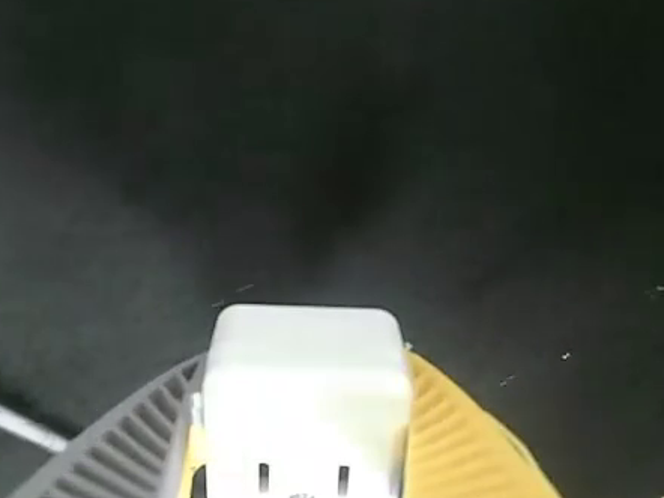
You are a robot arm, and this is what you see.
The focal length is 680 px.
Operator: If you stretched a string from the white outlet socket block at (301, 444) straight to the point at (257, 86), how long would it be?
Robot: 0.065 m
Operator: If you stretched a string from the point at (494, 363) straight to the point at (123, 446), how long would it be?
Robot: 0.094 m
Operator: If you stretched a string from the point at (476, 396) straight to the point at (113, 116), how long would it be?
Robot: 0.105 m
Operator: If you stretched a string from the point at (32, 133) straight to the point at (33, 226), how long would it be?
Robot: 0.019 m
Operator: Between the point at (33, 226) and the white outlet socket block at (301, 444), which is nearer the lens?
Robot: the white outlet socket block at (301, 444)
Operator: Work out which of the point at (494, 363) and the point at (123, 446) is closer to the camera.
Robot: the point at (123, 446)
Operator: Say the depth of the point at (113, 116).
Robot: 0.128 m
